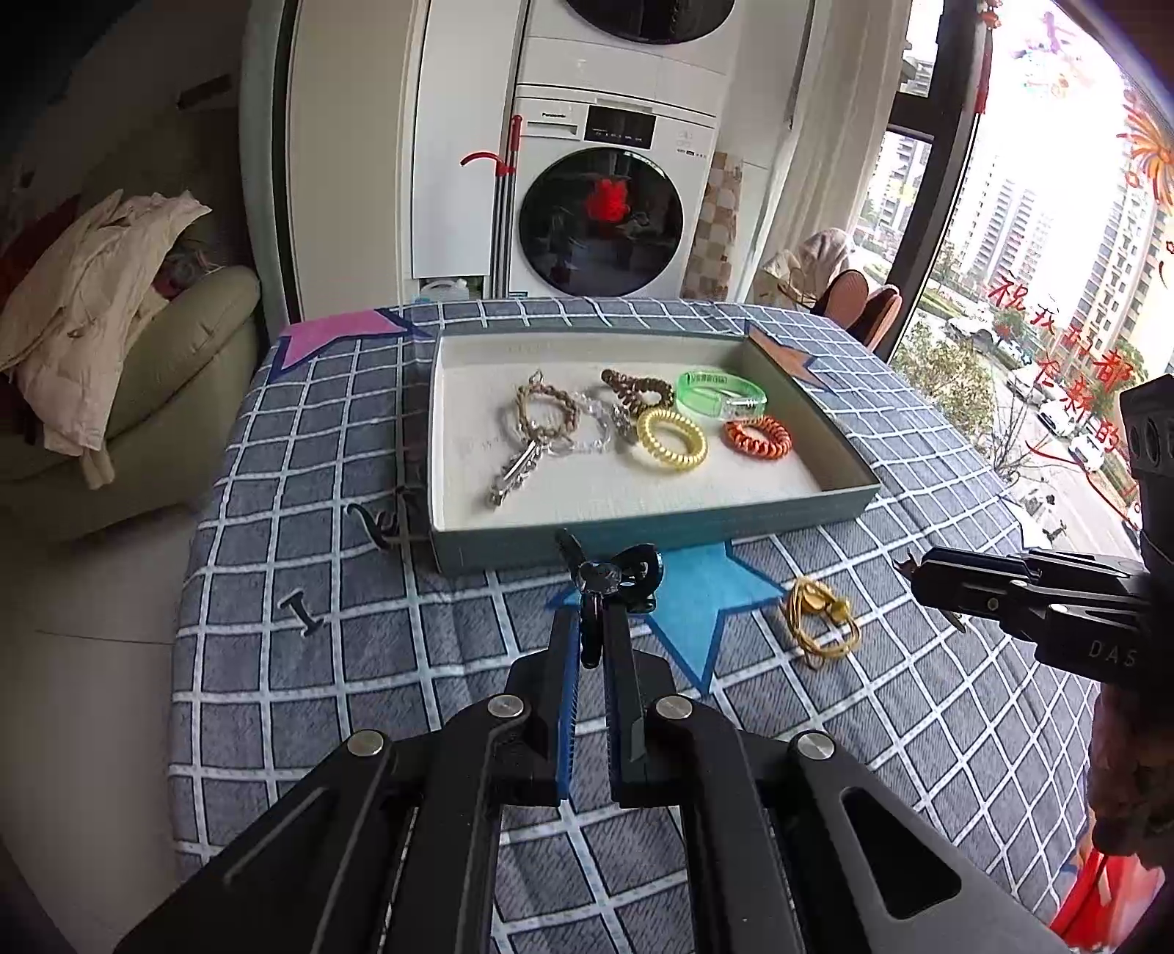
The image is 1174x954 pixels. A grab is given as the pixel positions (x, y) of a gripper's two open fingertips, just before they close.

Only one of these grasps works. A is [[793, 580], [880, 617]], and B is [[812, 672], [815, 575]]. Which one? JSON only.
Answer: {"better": "B", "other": "slips"}

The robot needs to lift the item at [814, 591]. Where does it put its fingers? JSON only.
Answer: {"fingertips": [[776, 578], [858, 666]]}

